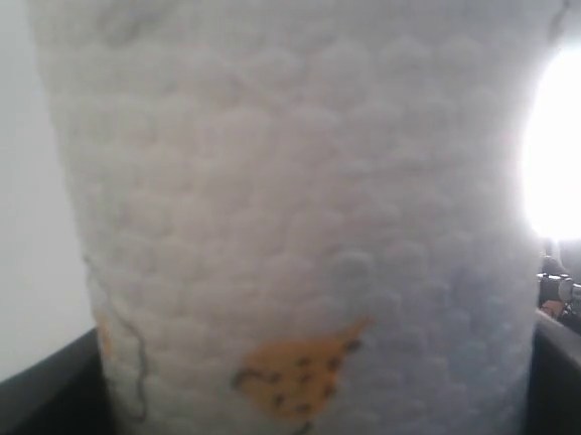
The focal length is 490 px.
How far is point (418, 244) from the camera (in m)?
0.062
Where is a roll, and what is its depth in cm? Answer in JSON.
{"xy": [302, 201], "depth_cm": 5.8}
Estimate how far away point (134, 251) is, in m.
0.064
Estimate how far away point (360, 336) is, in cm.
6.3
